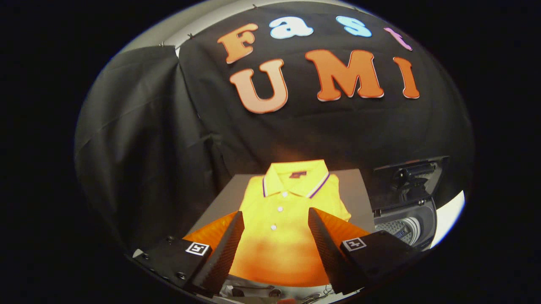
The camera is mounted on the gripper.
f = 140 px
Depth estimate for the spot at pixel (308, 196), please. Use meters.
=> 0.292m.
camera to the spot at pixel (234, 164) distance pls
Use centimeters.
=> 92.0cm.
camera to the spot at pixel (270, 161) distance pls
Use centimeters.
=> 87.0cm.
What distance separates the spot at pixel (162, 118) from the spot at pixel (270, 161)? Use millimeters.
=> 748mm.
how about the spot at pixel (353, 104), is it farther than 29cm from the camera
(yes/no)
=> Yes.
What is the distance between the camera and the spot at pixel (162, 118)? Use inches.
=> 21.7in.
